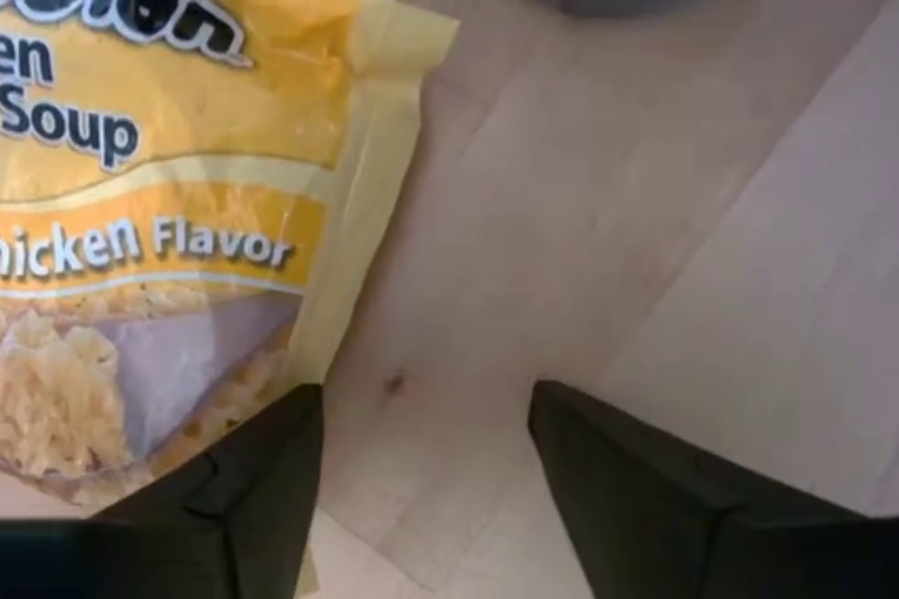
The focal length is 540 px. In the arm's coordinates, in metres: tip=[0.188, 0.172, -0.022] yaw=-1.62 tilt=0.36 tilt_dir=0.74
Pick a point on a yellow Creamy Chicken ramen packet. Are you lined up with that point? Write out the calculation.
Yellow Creamy Chicken ramen packet: pixel (57, 250)
Going straight down, the gripper lands at: (427, 399)
Offset right in the picture ≈ -0.054 m
Offset up in the picture ≈ 0.030 m
Picture right, in the arm's axes = (cos(yaw), sin(yaw)) = (cos(-1.62), sin(-1.62)) = (-0.049, -0.999)
Picture up, in the arm's axes = (-sin(yaw), cos(yaw)) = (0.999, -0.049)
Move = offset right × picture right + offset up × picture up = -0.054 × (-0.049, -0.999) + 0.030 × (0.999, -0.049) = (0.033, 0.052) m
Target = tip + move = (0.188, 0.172) + (0.033, 0.052) = (0.221, 0.224) m
Length of the move = √(0.033² + 0.052²) = 0.062 m
Lined up (within 0.02 m)? 0.062 ≥ 0.02, so no
